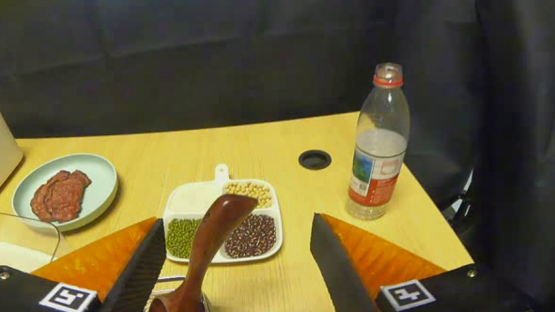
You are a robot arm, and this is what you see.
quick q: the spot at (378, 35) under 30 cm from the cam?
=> no
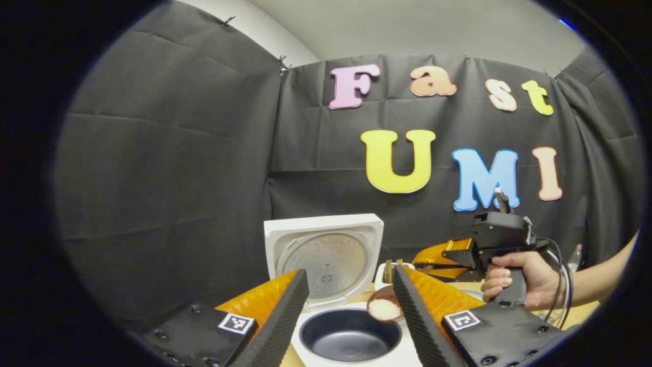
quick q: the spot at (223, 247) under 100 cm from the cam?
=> yes
